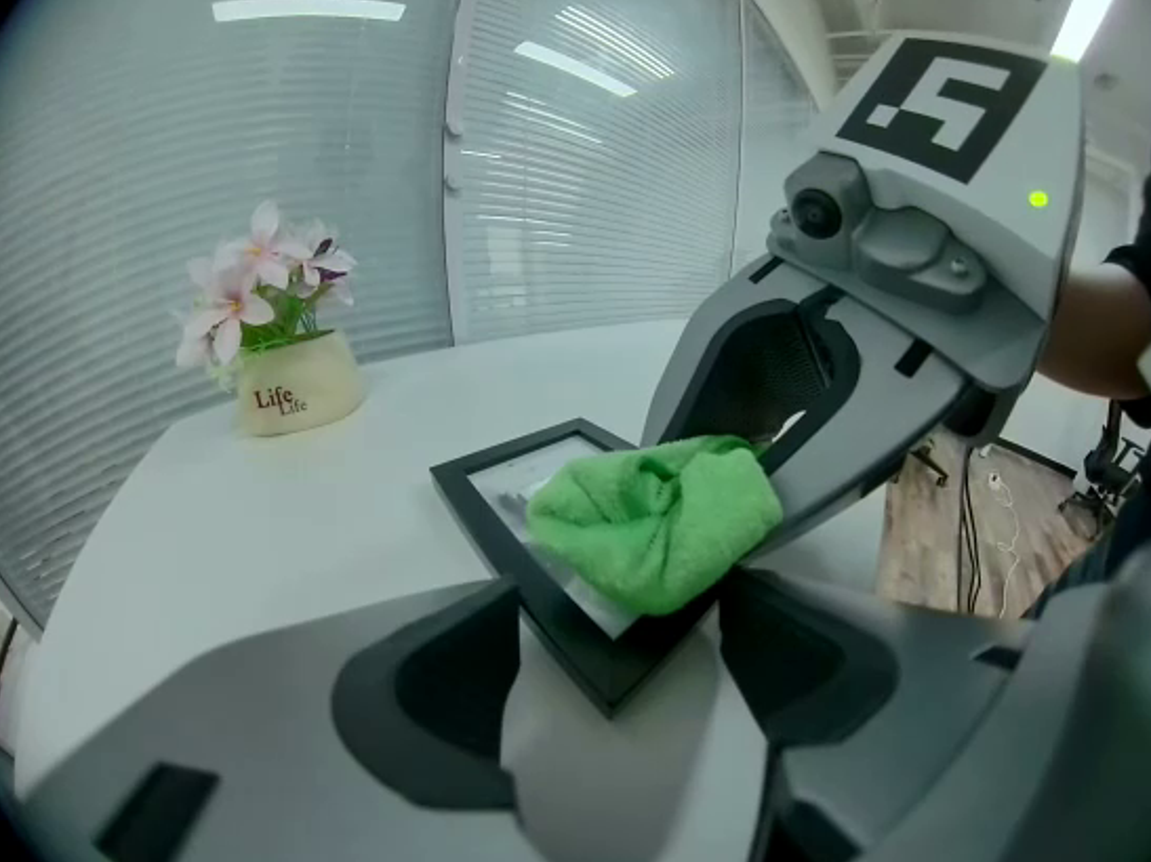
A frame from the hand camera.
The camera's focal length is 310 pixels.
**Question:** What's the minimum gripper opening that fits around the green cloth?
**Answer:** about 4.5 centimeters

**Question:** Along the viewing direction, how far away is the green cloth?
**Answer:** about 8.5 centimeters

